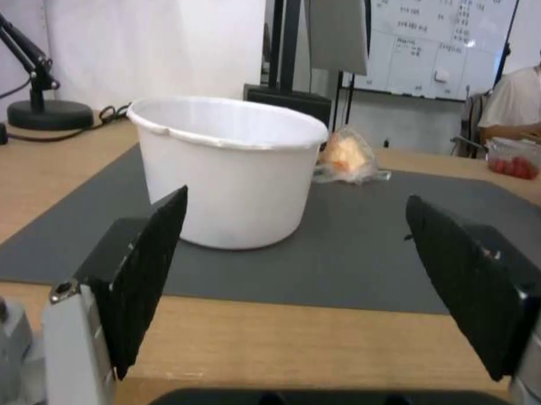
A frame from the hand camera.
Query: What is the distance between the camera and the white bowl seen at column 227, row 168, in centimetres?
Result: The camera is 25.0 cm from the white bowl seen at column 227, row 168.
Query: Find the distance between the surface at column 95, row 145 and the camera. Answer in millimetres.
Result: Depth: 521 mm.
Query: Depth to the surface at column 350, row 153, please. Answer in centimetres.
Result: Somewhere near 50.8 cm.
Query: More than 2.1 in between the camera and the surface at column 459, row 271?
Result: Yep
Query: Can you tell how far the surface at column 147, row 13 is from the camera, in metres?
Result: The depth is 0.722 m.
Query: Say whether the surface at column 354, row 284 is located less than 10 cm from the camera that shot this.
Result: Nope
